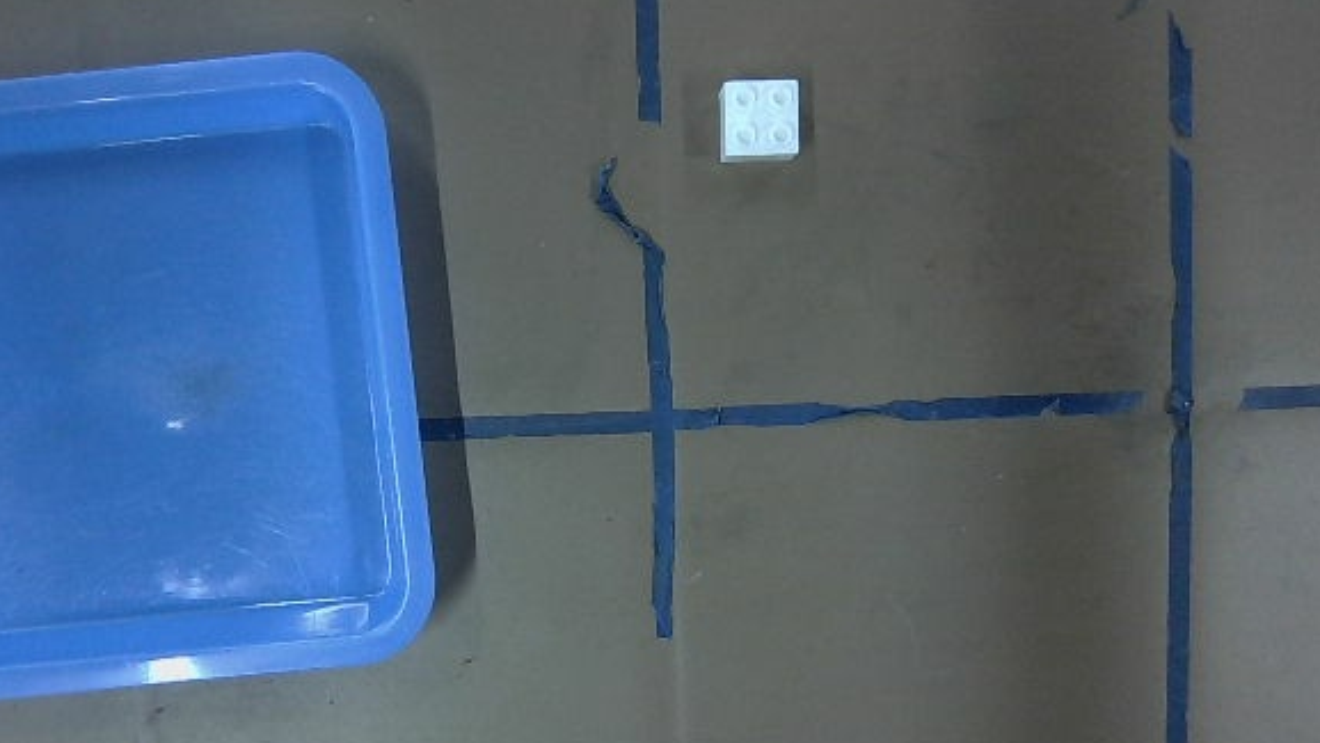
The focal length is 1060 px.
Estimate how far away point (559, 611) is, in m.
0.49
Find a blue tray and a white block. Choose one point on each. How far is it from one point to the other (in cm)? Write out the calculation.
Blue tray: pixel (145, 446), depth ≈ 48.7 cm
White block: pixel (760, 108), depth ≈ 45.6 cm
Gap across the image ≈ 31.3 cm
Depth gap = 48.7 − 45.6 = 3.1 cm
Distance = √(gap across the image² + depth gap²) = √(31.3² + 3.1²) = 31.5 cm
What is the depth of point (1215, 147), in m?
0.48
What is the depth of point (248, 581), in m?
0.49
